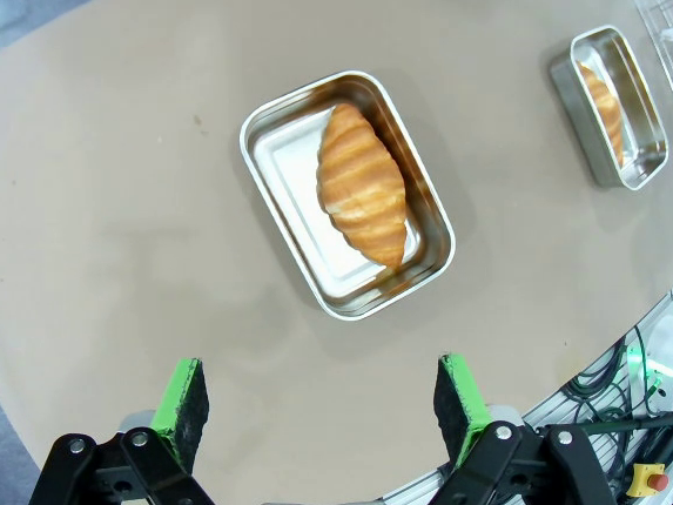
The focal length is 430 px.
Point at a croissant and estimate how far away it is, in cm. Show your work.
Pixel: (361, 182)
Edges: (325, 129), (402, 254)
Size in pixels = √((402 − 325)² + (254 − 129)²) = 147 px
Actual size ≈ 12.6 cm
Depth = focal length × actual size / size in pixels = 430 × 12.6 / 147 = 36.9 cm
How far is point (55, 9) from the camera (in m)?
1.067
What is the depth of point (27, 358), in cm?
34.6
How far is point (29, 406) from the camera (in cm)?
34.8
